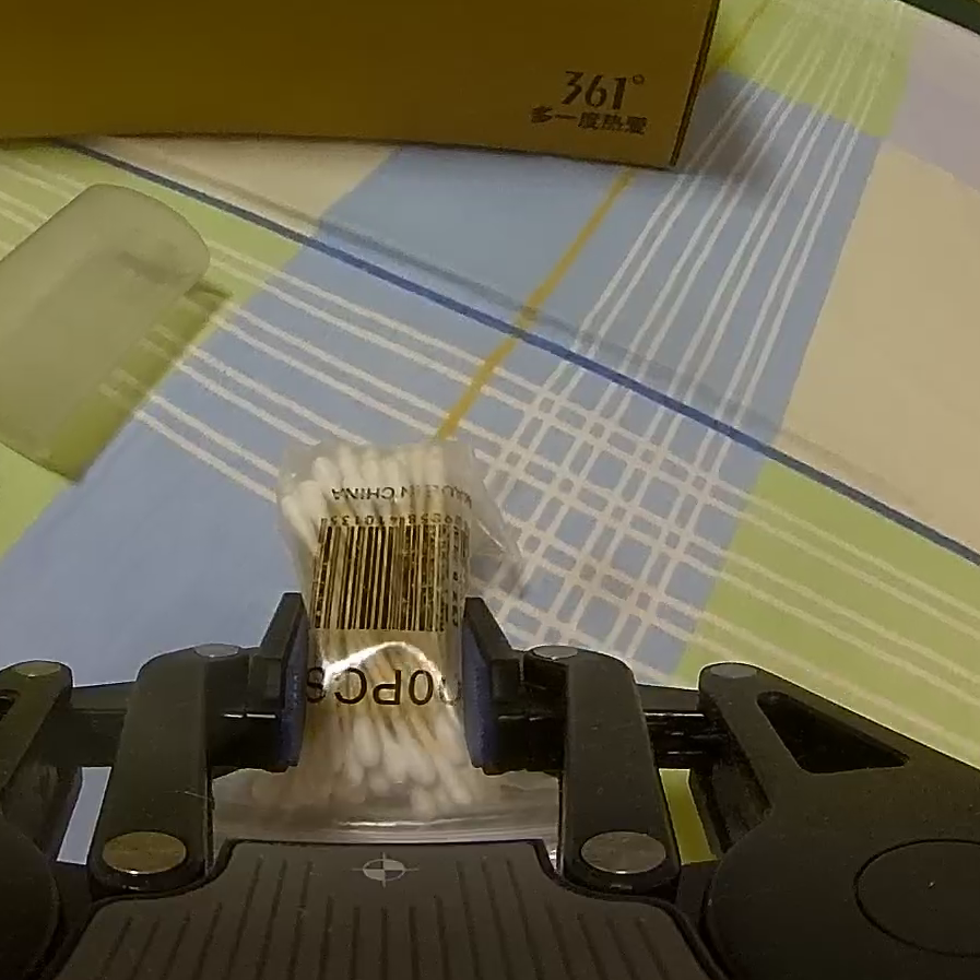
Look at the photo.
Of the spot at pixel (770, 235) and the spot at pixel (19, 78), the spot at pixel (770, 235) is lower.
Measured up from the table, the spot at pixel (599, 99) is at 0.025 m.
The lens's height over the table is 0.164 m.
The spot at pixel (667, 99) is 0.029 m above the table.
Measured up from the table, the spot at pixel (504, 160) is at 0.000 m.
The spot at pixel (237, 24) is 0.046 m above the table.
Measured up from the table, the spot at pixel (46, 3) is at 0.058 m.
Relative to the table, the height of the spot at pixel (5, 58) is 0.038 m.
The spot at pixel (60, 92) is 0.022 m above the table.
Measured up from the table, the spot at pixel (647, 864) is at 0.097 m.
